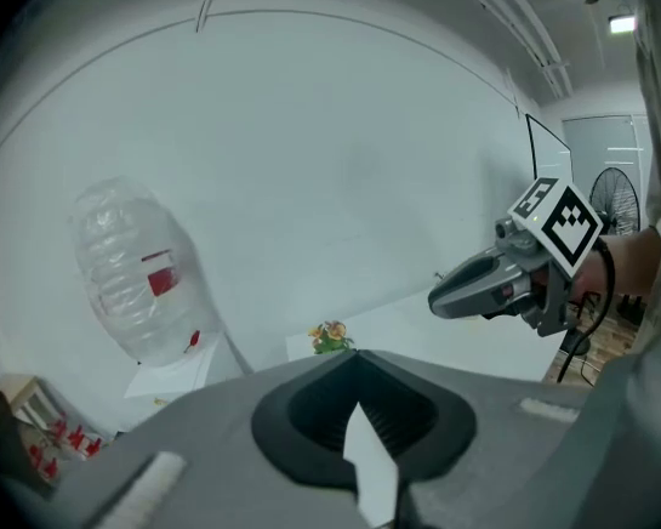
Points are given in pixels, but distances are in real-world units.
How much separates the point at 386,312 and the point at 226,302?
0.61 metres

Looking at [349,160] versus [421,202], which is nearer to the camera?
[349,160]

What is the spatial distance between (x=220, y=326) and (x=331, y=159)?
0.74 m

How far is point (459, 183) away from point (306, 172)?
0.82m

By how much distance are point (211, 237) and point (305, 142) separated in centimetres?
45.1

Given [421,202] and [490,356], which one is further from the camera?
[421,202]

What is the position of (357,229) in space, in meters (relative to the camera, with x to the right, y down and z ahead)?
(0.103, -0.135, 0.698)

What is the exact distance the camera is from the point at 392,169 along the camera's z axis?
680mm

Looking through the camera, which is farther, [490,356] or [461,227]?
[461,227]

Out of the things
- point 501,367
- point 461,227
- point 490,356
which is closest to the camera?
point 501,367

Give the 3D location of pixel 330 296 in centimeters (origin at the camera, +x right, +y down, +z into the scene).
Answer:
(-0.1, 12.9, 72.8)

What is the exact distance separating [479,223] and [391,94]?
36.01 inches

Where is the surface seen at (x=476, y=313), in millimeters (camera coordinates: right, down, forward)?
(145, 52, 148)

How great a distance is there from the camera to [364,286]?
76.2cm

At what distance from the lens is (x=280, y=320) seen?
69.2 cm

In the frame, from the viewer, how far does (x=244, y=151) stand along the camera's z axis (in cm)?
52.5

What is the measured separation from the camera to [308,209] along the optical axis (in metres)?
0.63

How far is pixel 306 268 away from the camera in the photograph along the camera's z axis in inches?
26.60

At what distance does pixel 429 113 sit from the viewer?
662 millimetres

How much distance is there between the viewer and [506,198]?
3.221 ft

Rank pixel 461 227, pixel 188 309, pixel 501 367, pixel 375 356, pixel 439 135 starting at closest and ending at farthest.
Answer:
pixel 375 356, pixel 501 367, pixel 188 309, pixel 439 135, pixel 461 227

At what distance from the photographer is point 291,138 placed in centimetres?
55.5

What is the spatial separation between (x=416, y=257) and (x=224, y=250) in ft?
2.63
